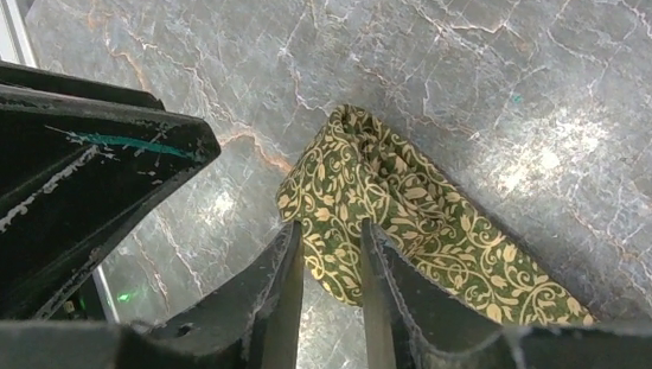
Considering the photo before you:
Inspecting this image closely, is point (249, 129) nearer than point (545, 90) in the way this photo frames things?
No

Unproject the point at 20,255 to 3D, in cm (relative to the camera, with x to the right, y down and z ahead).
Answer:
(-7.3, 1.7, 12.3)

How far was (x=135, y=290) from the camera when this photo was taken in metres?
0.298

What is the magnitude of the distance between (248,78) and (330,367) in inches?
5.39

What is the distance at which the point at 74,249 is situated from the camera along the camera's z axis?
132 mm

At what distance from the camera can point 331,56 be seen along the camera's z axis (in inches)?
8.58

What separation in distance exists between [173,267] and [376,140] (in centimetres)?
14.8

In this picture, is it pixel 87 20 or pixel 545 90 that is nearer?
pixel 545 90

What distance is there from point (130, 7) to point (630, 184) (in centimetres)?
28.1

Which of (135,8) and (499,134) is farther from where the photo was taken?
(135,8)

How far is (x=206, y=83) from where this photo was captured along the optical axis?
26.5 centimetres

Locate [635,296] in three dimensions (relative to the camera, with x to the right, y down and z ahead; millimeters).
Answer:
(92, 33, 150)

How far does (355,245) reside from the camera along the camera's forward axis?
157 millimetres

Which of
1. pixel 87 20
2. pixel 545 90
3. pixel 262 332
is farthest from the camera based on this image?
pixel 87 20

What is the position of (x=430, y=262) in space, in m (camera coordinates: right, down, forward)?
(0.037, 0.027, 0.179)

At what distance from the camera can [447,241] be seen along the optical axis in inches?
6.98

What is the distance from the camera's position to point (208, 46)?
265 mm

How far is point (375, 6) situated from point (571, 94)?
85 mm

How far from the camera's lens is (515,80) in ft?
0.565

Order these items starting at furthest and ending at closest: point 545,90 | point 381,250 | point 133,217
1. point 545,90
2. point 133,217
3. point 381,250

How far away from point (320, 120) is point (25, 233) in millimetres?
127

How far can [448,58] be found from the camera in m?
0.187

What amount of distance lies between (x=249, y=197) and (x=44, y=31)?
0.241m
